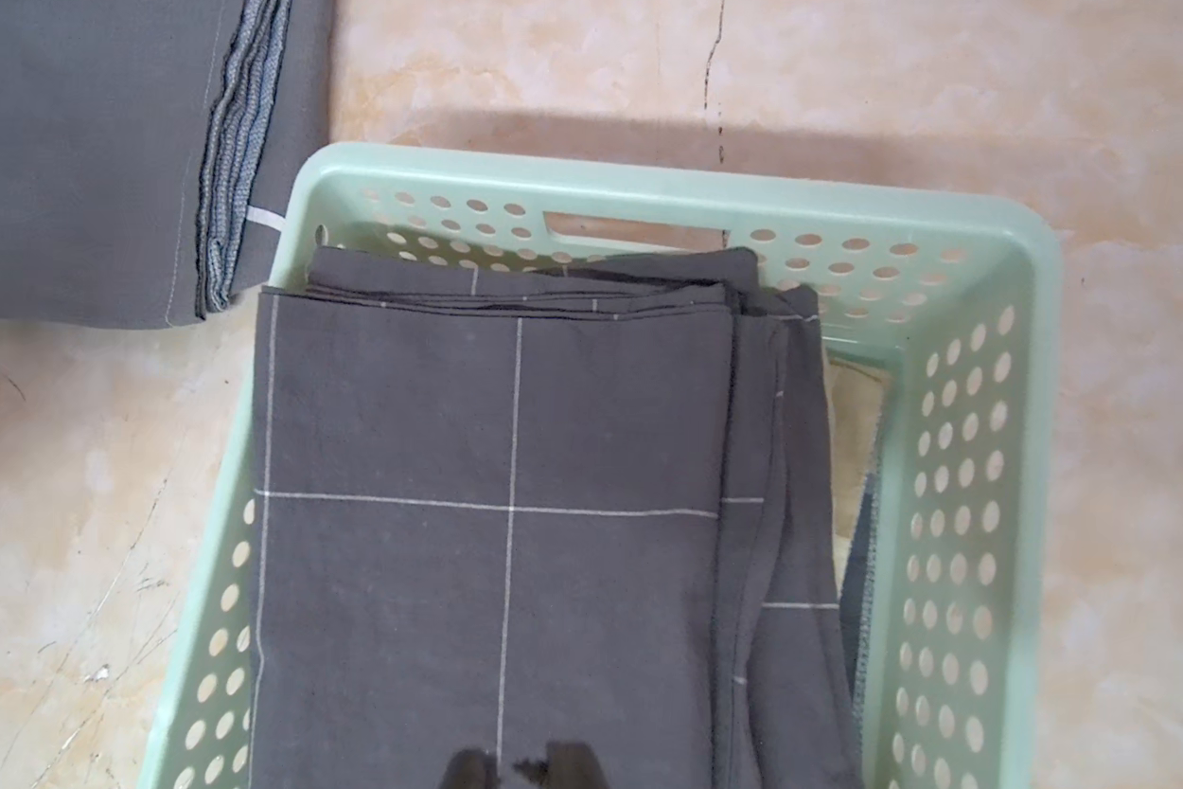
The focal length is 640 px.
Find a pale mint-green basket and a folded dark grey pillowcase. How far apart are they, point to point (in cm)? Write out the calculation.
Pale mint-green basket: pixel (977, 367), depth ≈ 21.2 cm
Folded dark grey pillowcase: pixel (484, 467), depth ≈ 22.3 cm
Offset in the image plane ≈ 16.8 cm
Depth offset = 22.3 − 21.2 = 1.1 cm
Total distance = √(offset in the image plane² + depth offset²) = √(16.8² + 1.1²) = 16.8 cm
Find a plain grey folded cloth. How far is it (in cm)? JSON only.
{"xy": [90, 122], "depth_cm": 34.6}
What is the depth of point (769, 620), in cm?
20.7
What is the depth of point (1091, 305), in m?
0.26
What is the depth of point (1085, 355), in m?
0.26
